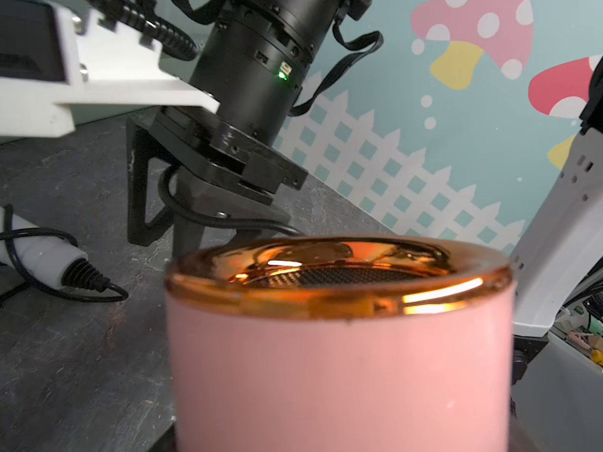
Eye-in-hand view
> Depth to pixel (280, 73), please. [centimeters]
Looks like 17.9 centimeters.
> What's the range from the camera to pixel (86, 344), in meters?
It's 0.287 meters away.
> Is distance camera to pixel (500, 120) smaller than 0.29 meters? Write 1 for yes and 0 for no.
0
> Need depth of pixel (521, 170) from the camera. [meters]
The camera is 0.546 meters from pixel (521, 170).
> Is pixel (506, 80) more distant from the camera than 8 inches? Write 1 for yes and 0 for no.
1
